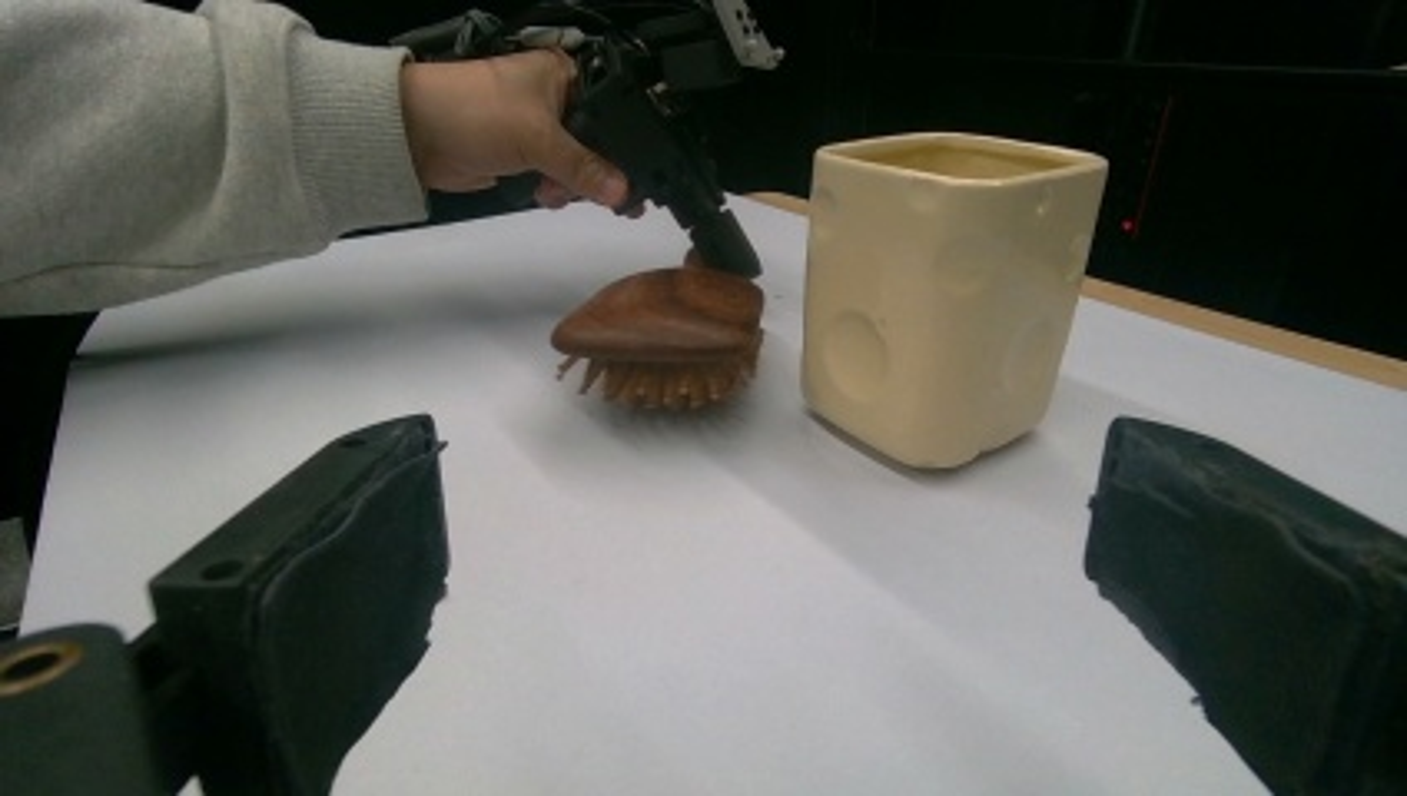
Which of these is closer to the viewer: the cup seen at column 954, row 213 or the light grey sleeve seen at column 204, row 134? Should be the cup.
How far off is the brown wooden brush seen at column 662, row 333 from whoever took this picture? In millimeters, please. 282 millimeters or so.
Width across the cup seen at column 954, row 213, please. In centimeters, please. 9.5 centimeters or so.
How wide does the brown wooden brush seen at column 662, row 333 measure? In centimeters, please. Around 8.1 centimeters, I'd say.
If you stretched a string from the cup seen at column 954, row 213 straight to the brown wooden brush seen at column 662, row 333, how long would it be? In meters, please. That's roughly 0.116 meters.
